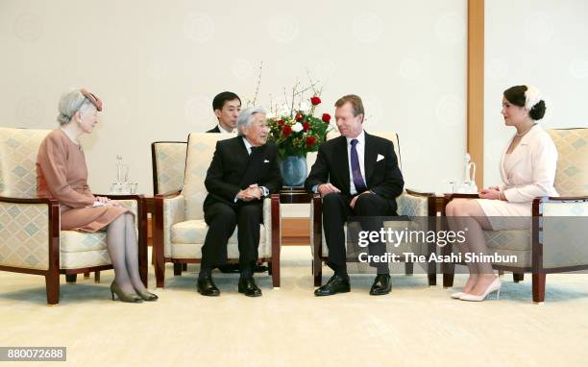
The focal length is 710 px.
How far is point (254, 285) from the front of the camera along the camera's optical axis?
15.4ft

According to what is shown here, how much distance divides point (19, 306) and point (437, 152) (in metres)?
4.83

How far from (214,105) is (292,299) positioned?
2297 millimetres

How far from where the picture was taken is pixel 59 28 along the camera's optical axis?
753 centimetres

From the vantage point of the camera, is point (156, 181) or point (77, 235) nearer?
point (77, 235)

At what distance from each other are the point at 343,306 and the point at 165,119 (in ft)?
13.0

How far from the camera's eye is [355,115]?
501cm

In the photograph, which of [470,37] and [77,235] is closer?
[77,235]

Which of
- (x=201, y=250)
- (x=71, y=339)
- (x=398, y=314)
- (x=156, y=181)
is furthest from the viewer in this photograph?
(x=156, y=181)

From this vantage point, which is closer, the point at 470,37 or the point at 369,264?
the point at 369,264

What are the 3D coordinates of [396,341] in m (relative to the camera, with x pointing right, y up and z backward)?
(0.49, -0.75, -3.35)

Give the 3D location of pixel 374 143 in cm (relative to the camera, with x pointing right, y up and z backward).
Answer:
(58, 29, -509)

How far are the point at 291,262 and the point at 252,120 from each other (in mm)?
1764

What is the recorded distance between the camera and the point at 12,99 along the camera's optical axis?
7543 millimetres

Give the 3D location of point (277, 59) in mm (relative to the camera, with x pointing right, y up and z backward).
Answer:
(-180, 1333, -7570)

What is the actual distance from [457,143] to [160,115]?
3226mm

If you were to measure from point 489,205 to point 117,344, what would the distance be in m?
2.50

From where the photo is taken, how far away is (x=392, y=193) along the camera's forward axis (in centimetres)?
495

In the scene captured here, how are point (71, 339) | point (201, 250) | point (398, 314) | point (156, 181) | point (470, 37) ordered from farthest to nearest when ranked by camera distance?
point (470, 37) → point (156, 181) → point (201, 250) → point (398, 314) → point (71, 339)

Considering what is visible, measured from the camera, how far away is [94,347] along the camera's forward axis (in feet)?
10.6

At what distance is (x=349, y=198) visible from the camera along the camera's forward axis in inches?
196

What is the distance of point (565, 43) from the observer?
7699 mm

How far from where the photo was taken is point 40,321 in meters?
3.84
